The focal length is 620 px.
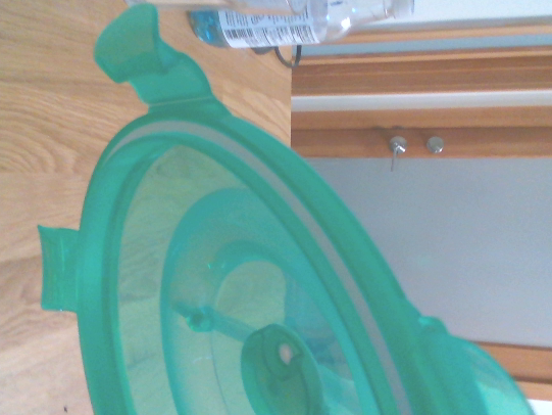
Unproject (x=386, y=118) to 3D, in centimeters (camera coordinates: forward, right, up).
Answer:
(270.3, 48.5, 39.3)

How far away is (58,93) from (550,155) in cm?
237.0

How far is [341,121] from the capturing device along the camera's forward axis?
2765 millimetres

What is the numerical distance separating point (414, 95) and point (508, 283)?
83.2cm

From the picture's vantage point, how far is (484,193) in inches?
100.59

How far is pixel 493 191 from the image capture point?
8.328 ft

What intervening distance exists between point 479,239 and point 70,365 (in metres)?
2.319

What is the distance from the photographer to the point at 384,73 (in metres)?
2.442

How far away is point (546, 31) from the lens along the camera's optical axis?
1211 millimetres

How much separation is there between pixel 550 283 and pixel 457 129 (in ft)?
2.381

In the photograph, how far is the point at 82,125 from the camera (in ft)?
1.481

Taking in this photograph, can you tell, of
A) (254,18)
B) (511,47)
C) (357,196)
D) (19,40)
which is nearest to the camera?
(19,40)

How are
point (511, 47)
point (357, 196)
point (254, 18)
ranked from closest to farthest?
point (254, 18)
point (511, 47)
point (357, 196)

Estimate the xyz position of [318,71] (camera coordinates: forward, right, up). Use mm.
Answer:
(2530, 176, 561)

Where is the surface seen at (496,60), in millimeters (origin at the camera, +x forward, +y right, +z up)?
(2289, 820, 546)

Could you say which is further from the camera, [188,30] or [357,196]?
[357,196]

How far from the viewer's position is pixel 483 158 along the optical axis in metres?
2.567

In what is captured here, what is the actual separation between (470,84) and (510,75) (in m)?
0.142

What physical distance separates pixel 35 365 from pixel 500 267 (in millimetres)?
2334

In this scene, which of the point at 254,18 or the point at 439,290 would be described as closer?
the point at 254,18

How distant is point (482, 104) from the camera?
2.497 m

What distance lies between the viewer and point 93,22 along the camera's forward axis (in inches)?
17.82
